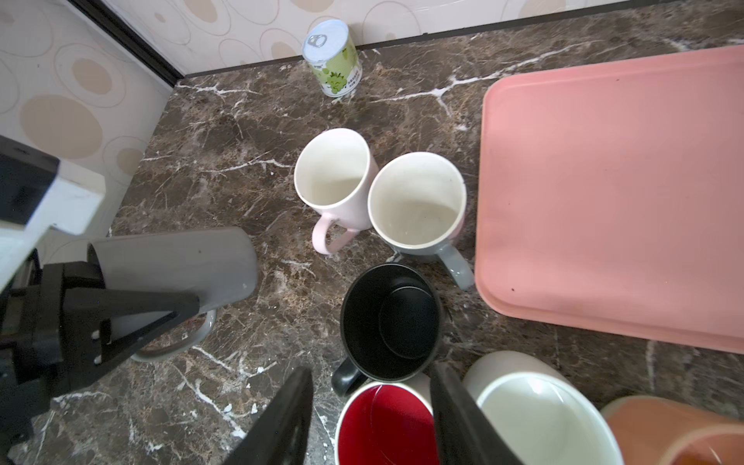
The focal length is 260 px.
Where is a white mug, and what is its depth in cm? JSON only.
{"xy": [337, 170], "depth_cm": 29.8}
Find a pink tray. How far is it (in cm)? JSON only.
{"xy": [610, 241], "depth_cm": 24.5}
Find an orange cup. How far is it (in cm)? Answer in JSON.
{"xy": [665, 431], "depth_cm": 14.4}
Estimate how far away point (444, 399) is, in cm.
7.7
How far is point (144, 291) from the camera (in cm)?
19.3
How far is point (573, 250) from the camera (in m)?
0.252
